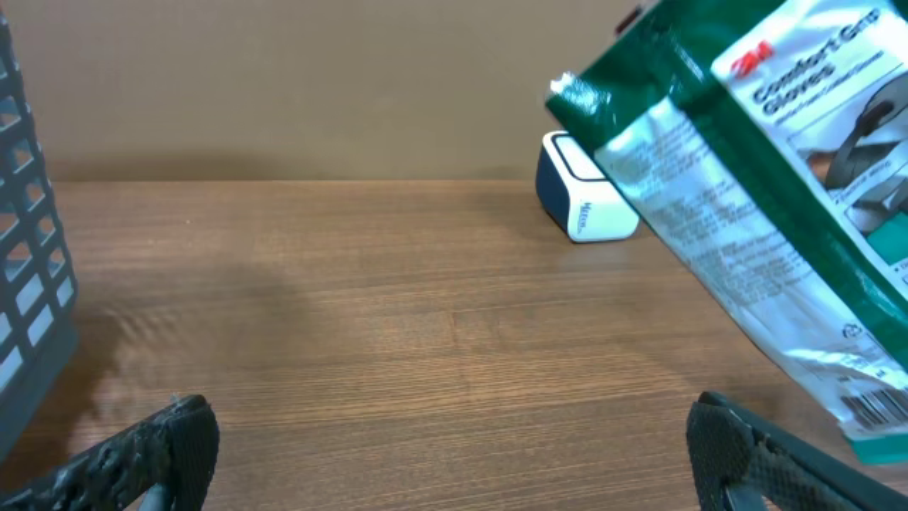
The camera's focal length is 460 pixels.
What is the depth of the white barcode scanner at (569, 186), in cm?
51.2
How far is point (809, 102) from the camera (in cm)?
19.3
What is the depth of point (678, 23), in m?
0.20
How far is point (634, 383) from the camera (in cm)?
33.1
